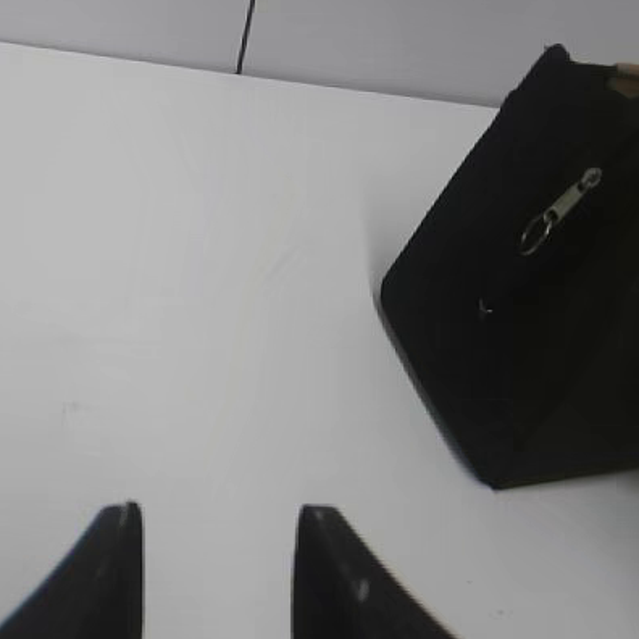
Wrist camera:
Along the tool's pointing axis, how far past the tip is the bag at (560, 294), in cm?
around 24.1 centimeters

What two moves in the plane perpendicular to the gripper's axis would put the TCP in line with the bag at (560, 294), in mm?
right 153 millimeters / down 28 millimeters

